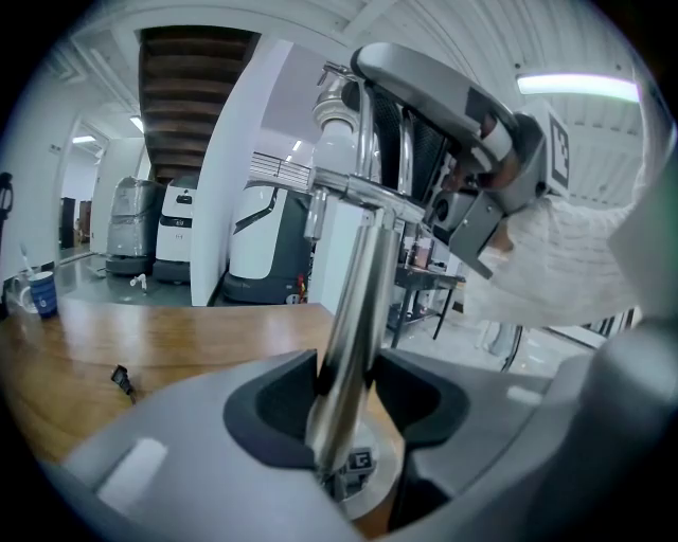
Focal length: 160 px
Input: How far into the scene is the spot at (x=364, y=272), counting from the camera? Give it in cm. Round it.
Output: Around 7cm.
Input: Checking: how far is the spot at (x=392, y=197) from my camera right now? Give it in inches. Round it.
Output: Around 3in.
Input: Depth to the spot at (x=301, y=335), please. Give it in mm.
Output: Around 329mm.
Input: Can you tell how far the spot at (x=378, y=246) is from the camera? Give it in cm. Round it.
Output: Around 7cm.
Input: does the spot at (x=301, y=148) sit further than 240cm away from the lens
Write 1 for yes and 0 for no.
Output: 1
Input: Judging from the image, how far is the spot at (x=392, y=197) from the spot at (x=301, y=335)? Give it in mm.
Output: Around 334mm.
